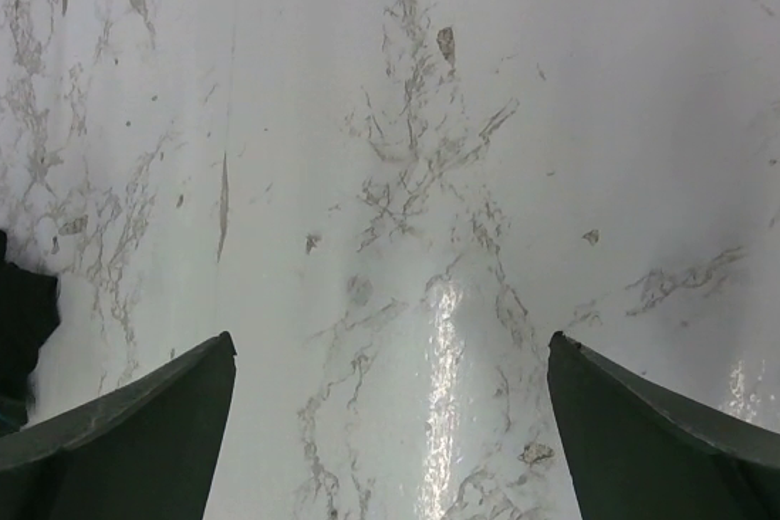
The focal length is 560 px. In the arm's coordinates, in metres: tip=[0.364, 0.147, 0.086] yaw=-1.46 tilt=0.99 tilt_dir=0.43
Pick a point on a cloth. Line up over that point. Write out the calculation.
Cloth: pixel (6, 301)
Going straight down, the gripper lands at: (475, 336)
Error right in the image ≈ -0.287 m
Error up in the image ≈ 0.017 m
Image right, in the arm's axes = (cos(yaw), sin(yaw)) = (cos(-1.46), sin(-1.46)) = (0.111, -0.994)
Image up, in the arm's axes = (-sin(yaw), cos(yaw)) = (0.994, 0.111)
Move = error right * image right + error up * image up = -0.287 * (0.111, -0.994) + 0.017 * (0.994, 0.111) = (-0.015, 0.287) m
Target = tip + move = (0.364, 0.147) + (-0.015, 0.287) = (0.349, 0.434) m
Length of the move = sqrt((-0.015)^2 + 0.287^2) = 0.287 m
Already lined up (within 0.02 m)? 0.287 >= 0.02, so no
